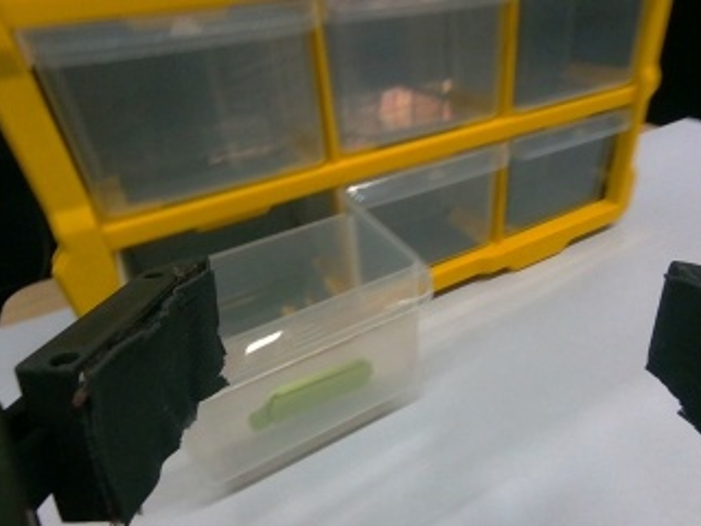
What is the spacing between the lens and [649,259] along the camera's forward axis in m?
0.353

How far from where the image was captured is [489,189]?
1.065ft

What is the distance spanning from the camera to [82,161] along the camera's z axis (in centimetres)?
21.7

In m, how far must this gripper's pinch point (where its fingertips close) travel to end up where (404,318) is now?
0.109

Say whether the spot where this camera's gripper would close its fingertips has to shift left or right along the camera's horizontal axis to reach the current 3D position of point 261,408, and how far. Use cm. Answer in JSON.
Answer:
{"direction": "left", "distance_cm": 5.7}

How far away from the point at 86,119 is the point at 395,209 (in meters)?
0.167

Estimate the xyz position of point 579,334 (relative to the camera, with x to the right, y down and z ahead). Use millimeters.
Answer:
(149, 46, 297)

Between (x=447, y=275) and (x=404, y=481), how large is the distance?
150mm

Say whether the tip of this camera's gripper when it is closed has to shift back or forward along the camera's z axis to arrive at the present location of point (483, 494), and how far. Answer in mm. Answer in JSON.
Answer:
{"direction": "forward", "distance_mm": 109}

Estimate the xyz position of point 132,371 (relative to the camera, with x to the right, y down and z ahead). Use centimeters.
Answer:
(-3.2, 1.6, 7.2)

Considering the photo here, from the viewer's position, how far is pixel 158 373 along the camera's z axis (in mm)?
78

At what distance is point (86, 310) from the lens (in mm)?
235

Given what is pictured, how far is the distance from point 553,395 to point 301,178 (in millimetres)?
186

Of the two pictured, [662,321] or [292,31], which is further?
[292,31]

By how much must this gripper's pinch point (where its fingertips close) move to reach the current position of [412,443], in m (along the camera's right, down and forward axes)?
(0.014, 0.088, 0.136)

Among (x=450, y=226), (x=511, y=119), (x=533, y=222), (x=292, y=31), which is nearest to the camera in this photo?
(x=292, y=31)

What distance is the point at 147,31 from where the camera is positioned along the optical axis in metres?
0.197

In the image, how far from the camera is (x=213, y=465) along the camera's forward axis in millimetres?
218

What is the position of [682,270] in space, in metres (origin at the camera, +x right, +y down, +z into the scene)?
(0.060, 0.001, 0.081)

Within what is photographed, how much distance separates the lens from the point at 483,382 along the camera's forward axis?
27.6 cm

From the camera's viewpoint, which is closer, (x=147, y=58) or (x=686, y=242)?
(x=147, y=58)

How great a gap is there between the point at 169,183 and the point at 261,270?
0.201ft

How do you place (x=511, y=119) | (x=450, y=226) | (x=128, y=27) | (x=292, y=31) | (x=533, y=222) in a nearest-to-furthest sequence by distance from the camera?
(x=128, y=27) → (x=292, y=31) → (x=511, y=119) → (x=450, y=226) → (x=533, y=222)

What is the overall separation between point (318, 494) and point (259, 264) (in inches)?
4.64

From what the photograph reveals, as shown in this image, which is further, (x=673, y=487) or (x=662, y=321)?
(x=673, y=487)

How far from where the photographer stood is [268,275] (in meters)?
0.257

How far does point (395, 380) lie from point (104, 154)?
171 millimetres
